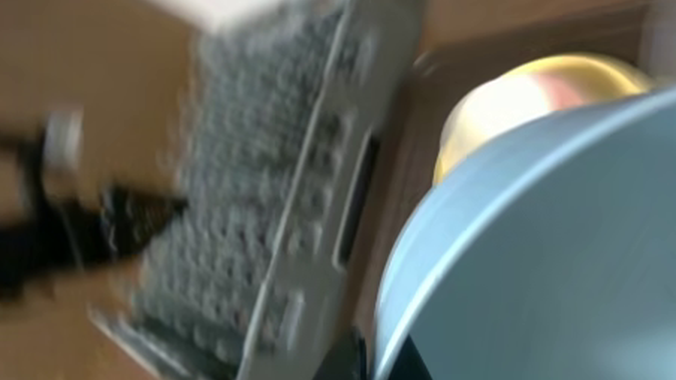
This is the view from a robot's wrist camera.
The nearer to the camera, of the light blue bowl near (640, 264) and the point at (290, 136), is the light blue bowl near (640, 264).
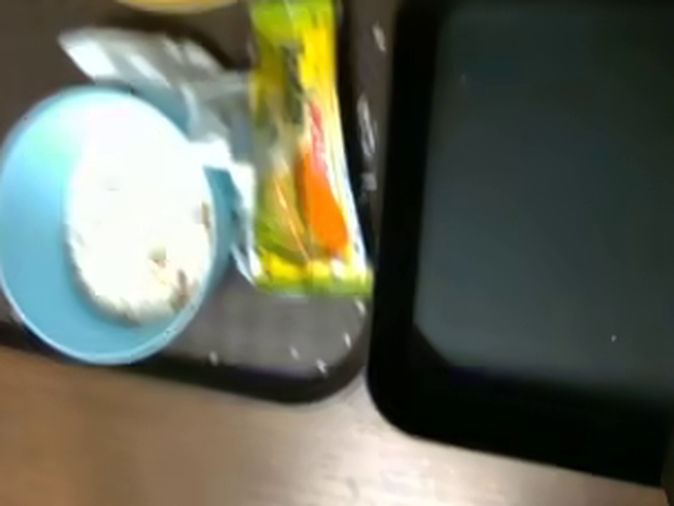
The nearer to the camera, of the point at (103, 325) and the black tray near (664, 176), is the black tray near (664, 176).
